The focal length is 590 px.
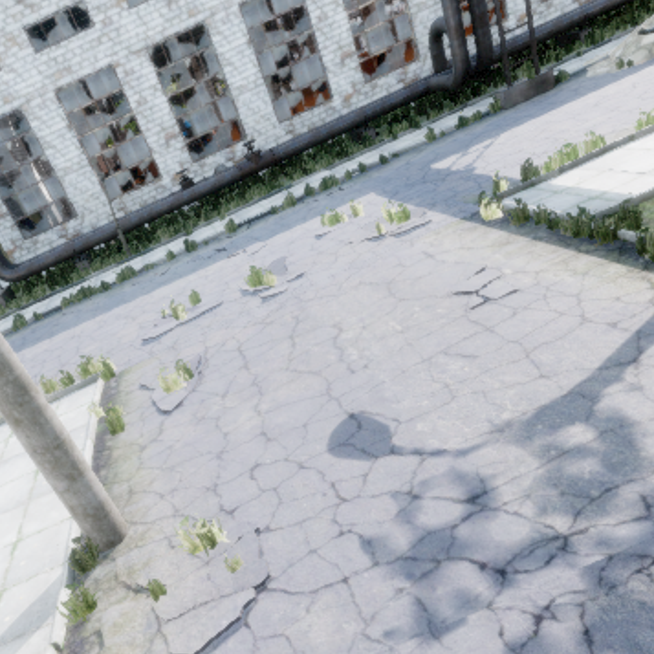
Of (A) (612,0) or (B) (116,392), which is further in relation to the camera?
(A) (612,0)

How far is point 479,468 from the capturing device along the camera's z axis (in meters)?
6.10

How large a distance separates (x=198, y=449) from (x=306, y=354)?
261cm

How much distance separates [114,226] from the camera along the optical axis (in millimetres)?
24713

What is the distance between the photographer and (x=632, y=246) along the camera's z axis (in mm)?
9551

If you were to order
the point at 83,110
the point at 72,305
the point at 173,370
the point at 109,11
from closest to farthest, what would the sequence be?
1. the point at 173,370
2. the point at 72,305
3. the point at 109,11
4. the point at 83,110

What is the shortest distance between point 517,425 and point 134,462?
5.37 meters

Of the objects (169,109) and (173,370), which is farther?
(169,109)

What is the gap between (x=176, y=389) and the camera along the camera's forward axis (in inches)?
404

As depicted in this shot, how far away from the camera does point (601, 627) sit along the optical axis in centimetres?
420

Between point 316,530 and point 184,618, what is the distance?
1603 mm

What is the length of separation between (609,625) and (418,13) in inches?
1216

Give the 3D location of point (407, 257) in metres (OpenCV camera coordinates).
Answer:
(1.54, -1.31, 12.44)

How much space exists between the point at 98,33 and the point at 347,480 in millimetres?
26659

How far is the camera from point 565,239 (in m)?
10.6

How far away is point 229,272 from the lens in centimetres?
1628

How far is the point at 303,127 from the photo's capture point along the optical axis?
3025cm

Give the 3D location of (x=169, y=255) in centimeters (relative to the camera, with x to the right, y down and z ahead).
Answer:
(-552, -240, 2032)

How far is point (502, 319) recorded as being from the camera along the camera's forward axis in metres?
8.80

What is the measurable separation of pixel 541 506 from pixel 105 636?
4362 mm

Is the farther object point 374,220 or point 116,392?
point 374,220

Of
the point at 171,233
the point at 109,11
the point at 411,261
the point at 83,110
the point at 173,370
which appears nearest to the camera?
the point at 173,370

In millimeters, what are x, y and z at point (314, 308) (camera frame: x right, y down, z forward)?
(-301, -298, 11650)
